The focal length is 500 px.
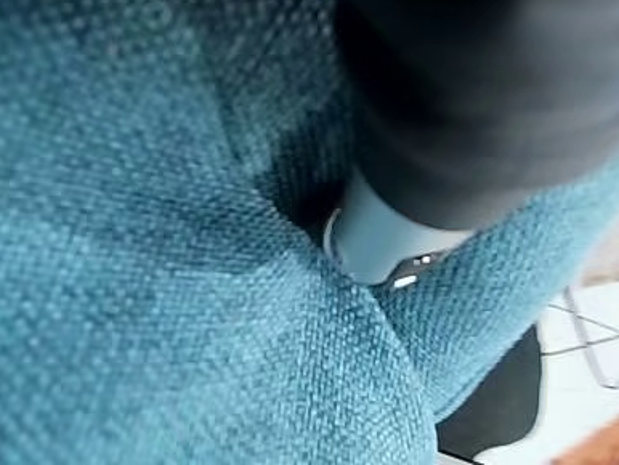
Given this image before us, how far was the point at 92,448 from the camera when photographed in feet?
0.24

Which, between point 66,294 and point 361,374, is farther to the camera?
point 361,374

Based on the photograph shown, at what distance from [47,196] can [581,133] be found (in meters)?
0.08

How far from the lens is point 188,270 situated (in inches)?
3.47

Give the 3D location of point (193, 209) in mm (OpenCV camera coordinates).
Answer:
(-21, -4, 89)

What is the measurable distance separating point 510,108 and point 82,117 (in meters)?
0.06

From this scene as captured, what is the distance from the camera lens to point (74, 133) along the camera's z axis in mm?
79

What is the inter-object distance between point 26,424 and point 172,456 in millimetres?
24

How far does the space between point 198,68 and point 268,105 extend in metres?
0.01

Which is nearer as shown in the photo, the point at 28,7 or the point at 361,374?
the point at 28,7

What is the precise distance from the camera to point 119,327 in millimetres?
80

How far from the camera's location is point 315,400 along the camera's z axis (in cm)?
9.9

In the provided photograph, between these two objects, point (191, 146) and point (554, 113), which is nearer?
point (554, 113)

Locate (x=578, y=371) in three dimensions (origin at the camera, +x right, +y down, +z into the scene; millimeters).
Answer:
(342, 179, 658)

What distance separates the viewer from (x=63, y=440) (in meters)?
0.07

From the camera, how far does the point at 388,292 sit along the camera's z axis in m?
0.11

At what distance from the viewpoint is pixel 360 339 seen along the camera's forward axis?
0.353ft

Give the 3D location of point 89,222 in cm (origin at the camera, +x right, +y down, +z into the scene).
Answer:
(-3.7, -0.2, 8.1)

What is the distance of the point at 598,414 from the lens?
0.66 meters

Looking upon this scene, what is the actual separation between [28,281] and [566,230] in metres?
0.11

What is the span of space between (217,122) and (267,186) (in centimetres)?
1.6
